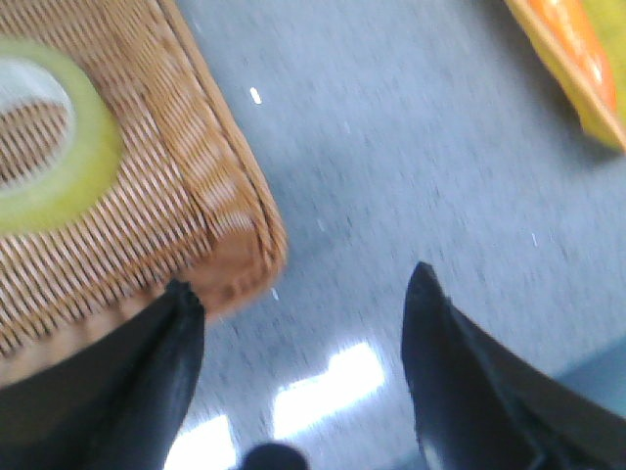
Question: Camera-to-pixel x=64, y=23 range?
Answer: 33.8 cm.

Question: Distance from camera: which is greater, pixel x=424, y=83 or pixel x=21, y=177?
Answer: Pixel x=424, y=83.

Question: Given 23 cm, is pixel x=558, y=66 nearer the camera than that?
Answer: No.

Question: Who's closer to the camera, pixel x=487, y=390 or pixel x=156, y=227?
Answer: Pixel x=487, y=390.

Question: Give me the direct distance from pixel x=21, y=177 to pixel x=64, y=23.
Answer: 11.5 cm.

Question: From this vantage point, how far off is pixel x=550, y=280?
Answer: 34.2 cm.

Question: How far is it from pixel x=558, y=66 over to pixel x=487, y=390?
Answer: 30.4 cm.

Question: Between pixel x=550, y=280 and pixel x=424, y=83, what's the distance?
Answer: 17.1 cm.

